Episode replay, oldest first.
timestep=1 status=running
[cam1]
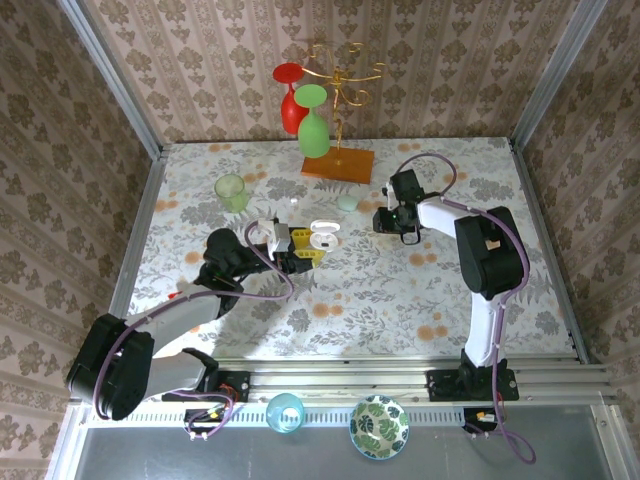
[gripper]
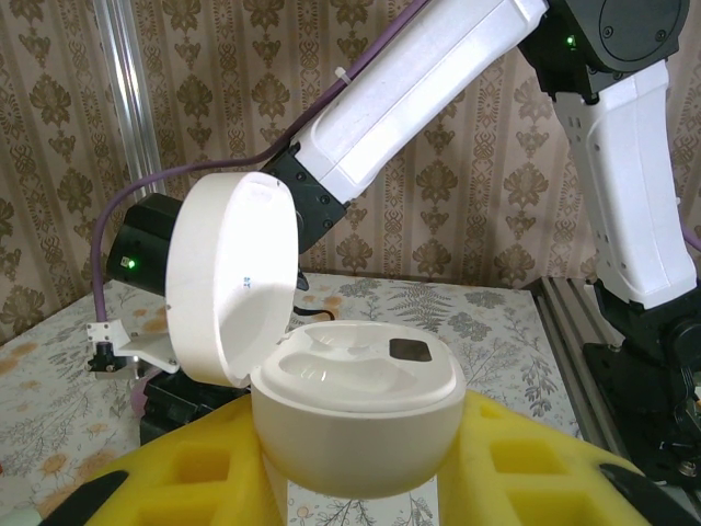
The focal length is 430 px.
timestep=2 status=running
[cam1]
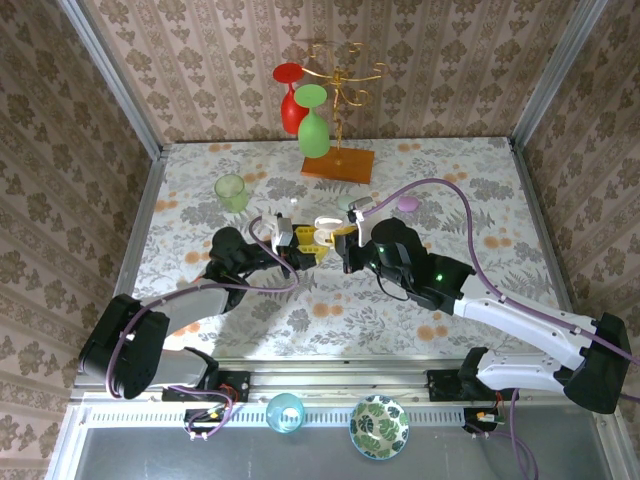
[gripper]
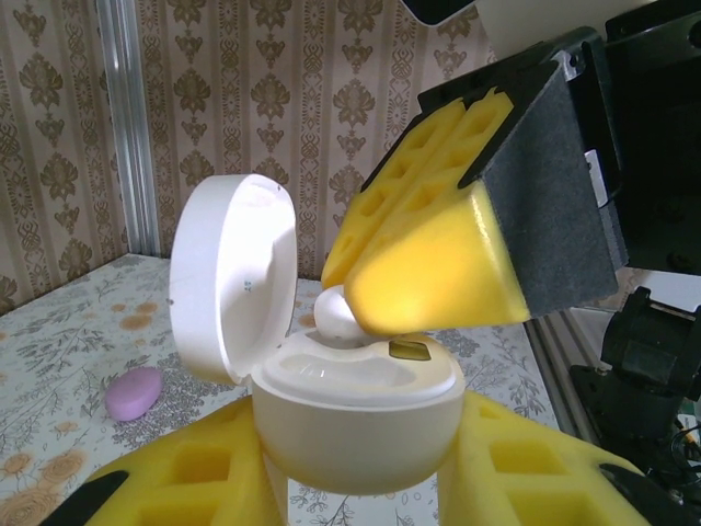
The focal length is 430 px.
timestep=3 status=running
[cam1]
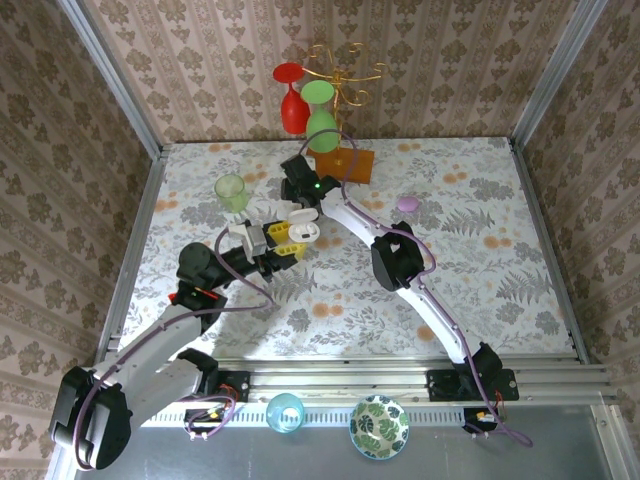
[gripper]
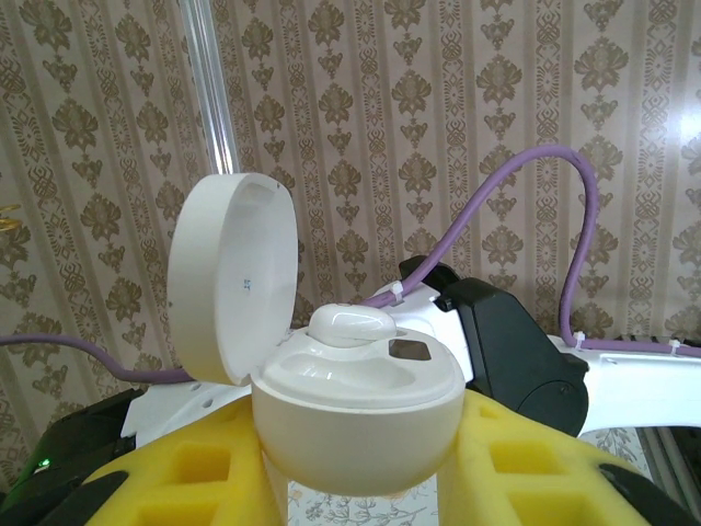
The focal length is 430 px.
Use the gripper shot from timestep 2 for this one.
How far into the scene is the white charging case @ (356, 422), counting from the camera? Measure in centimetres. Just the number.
6.2
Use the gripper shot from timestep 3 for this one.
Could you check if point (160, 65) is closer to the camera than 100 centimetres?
Yes.
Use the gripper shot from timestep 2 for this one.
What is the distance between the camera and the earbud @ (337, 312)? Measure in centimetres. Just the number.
9.8
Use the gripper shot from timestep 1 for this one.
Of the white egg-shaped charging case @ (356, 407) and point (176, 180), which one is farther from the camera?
point (176, 180)
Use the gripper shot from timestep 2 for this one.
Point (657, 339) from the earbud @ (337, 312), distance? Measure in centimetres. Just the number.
38.4
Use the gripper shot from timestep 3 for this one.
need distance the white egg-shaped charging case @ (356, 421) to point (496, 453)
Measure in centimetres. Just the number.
2.4
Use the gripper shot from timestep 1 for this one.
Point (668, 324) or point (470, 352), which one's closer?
point (668, 324)
